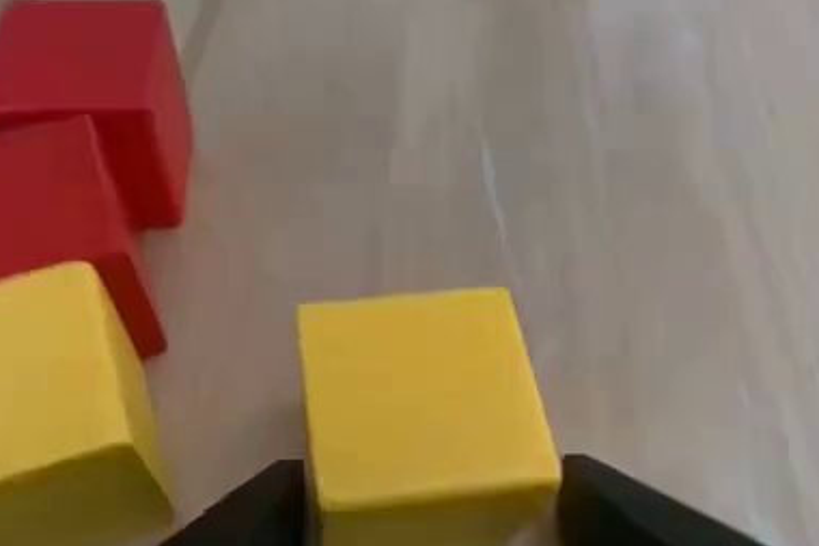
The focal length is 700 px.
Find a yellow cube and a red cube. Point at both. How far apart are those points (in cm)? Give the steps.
Yellow cube: pixel (432, 443), depth ≈ 8.6 cm
Red cube: pixel (82, 52), depth ≈ 12.1 cm
Difference in the image plane ≈ 8.5 cm
Depth difference = 12.1 - 8.6 = 3.5 cm
Total distance = sqrt(difference in the image plane^2 + depth difference^2) = sqrt(8.5^2 + 3.5^2) = 9.2 cm
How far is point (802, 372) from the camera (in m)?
0.126
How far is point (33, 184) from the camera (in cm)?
10.7
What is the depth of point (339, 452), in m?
0.085
